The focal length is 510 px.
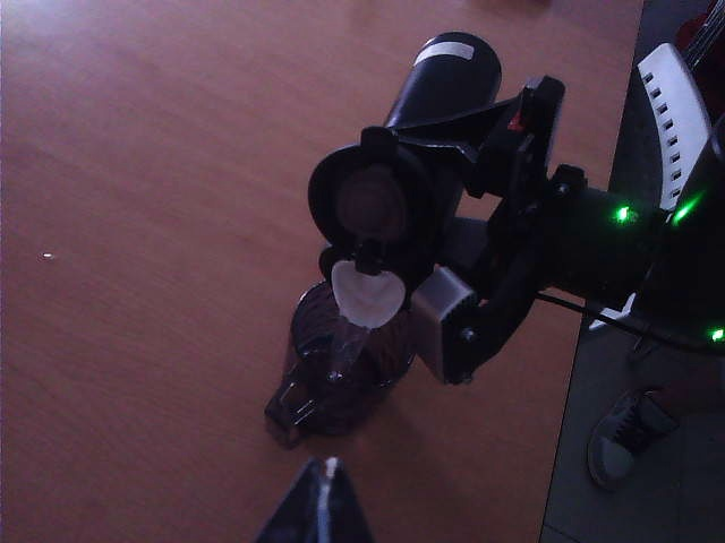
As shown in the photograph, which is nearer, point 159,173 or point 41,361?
point 41,361

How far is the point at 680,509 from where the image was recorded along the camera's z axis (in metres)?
1.19

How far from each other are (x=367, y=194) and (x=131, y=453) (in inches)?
9.38

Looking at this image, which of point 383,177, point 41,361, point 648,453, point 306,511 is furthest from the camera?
point 648,453

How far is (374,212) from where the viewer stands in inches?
9.63

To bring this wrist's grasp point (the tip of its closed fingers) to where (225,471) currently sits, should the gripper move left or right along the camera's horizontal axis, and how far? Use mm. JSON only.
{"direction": "left", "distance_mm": 88}

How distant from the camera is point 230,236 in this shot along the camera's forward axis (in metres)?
0.45

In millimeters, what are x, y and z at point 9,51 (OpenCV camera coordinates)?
(-361, -221, 510)

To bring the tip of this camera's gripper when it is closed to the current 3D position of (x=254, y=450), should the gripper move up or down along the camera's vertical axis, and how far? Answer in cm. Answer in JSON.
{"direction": "down", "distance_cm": 8.4}

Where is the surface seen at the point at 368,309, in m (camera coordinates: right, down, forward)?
(-0.002, 0.019, 0.271)

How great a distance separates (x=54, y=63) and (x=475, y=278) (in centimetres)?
49.4

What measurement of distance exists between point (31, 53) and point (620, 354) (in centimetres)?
141.0

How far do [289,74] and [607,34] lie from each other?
0.50m

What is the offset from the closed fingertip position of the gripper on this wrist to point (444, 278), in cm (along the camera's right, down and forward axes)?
(4.5, -3.5, 16.0)

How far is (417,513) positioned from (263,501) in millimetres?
105

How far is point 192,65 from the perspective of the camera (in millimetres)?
560

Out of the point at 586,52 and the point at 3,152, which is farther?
the point at 586,52

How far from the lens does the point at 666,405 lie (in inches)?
48.22

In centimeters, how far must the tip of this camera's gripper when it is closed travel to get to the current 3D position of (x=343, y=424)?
26.6

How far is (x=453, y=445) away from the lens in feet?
1.27

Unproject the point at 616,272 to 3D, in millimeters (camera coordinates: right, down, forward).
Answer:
(122, 0, 258)

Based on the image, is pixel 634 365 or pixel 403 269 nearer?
pixel 403 269

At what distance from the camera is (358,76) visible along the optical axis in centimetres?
61.6

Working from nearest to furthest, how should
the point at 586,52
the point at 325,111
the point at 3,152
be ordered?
the point at 3,152, the point at 325,111, the point at 586,52

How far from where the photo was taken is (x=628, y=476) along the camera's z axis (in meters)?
1.21

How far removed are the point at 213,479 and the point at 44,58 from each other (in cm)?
45.2

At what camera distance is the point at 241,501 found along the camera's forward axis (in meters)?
0.34
